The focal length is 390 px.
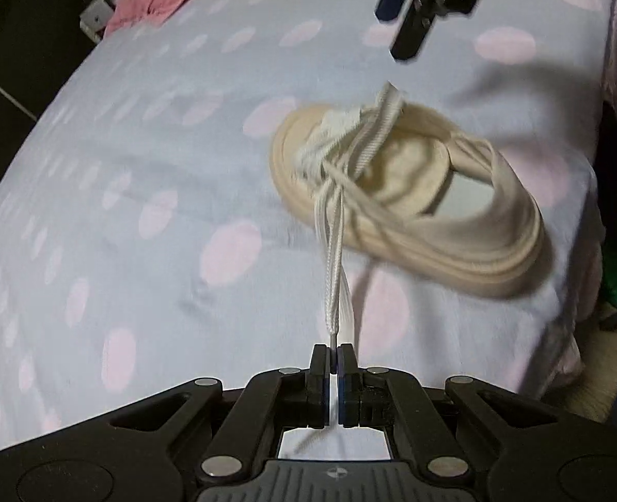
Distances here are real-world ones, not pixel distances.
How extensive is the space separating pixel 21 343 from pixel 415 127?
0.694 m

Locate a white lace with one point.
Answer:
(336, 269)

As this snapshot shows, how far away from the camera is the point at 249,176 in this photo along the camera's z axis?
41.0cm

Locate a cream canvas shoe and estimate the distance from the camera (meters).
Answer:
(412, 196), 0.258 meters

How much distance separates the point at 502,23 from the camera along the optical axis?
357 mm

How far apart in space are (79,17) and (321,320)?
256.6 centimetres

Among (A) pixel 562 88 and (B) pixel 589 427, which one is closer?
(B) pixel 589 427

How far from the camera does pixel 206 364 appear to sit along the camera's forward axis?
32.8 centimetres

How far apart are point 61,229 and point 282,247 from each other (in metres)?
0.514

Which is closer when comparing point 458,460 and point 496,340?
point 458,460

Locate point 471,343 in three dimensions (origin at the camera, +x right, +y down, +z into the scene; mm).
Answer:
(111, 63, 241)

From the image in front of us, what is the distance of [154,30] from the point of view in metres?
0.936

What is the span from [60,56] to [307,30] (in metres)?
2.211

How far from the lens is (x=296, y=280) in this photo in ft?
1.066

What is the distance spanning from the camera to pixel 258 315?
0.326 m

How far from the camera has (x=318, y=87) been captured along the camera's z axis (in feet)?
1.413

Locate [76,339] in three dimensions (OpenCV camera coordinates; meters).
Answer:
(-0.317, 0.117, 0.440)

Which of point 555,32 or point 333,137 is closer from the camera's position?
point 333,137

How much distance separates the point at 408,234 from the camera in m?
0.230
